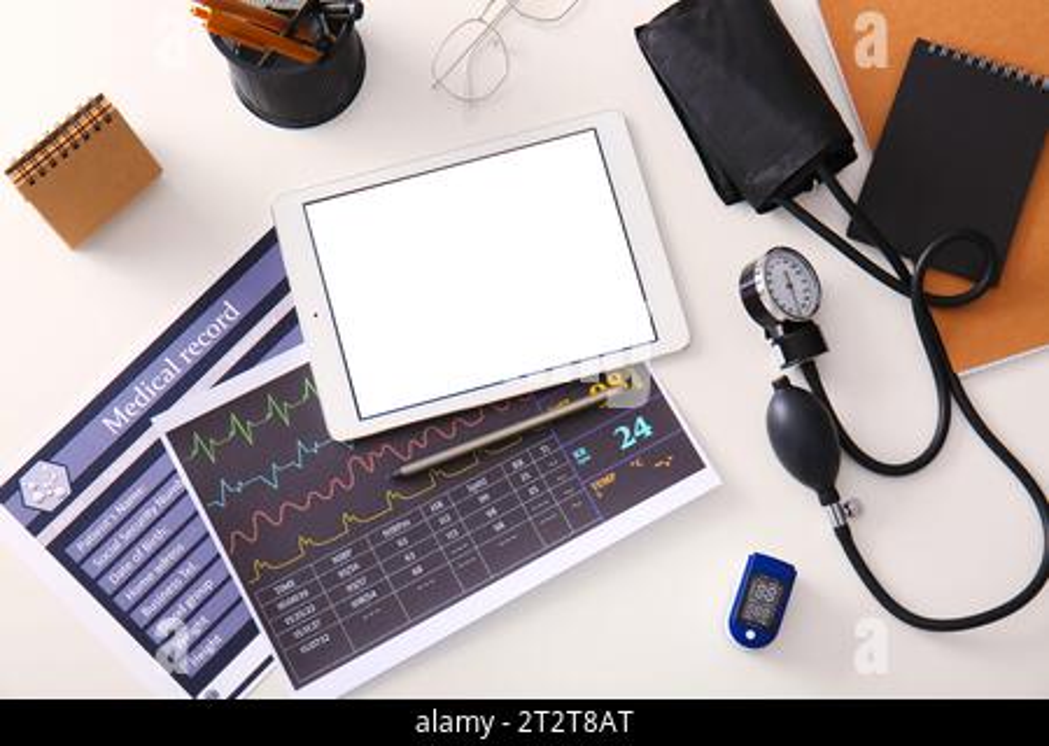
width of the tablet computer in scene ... 16 centimetres
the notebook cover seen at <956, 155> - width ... 10 centimetres
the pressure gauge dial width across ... 5 centimetres
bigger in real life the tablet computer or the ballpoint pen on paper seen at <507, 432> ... the tablet computer
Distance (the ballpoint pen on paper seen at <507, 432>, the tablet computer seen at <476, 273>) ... 10 centimetres
